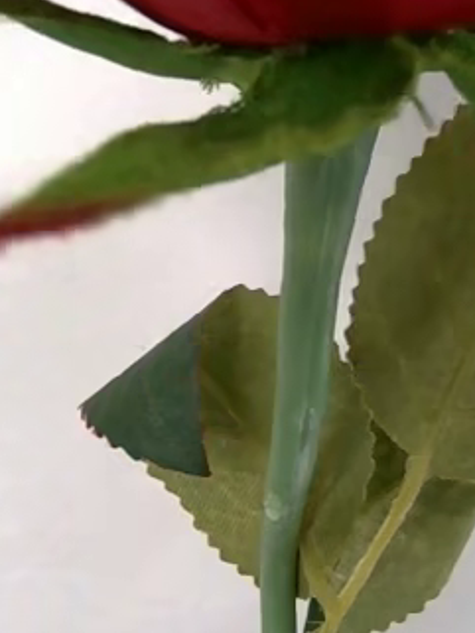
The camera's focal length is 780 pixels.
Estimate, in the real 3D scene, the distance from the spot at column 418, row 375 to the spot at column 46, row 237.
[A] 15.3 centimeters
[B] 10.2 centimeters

[B] 10.2 centimeters

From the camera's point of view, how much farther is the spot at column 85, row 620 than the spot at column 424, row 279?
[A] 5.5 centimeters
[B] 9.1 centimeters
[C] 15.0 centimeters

[B] 9.1 centimeters

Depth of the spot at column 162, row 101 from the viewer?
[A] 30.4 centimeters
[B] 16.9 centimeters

[B] 16.9 centimeters

